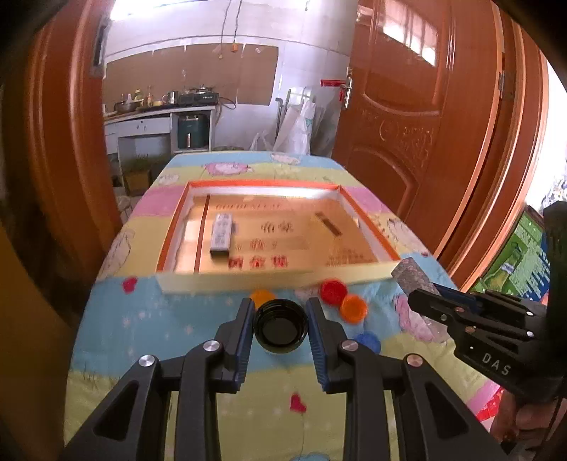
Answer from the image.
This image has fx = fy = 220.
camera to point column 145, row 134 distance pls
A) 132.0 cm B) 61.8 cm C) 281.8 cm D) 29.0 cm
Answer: A) 132.0 cm
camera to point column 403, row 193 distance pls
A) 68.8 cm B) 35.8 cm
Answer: A) 68.8 cm
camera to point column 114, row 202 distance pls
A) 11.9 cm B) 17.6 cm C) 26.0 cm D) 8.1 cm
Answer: C) 26.0 cm
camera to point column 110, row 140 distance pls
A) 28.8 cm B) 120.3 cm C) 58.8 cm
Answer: B) 120.3 cm
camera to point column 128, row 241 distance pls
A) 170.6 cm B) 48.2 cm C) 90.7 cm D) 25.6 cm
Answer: D) 25.6 cm
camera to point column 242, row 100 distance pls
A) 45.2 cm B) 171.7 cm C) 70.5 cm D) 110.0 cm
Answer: B) 171.7 cm
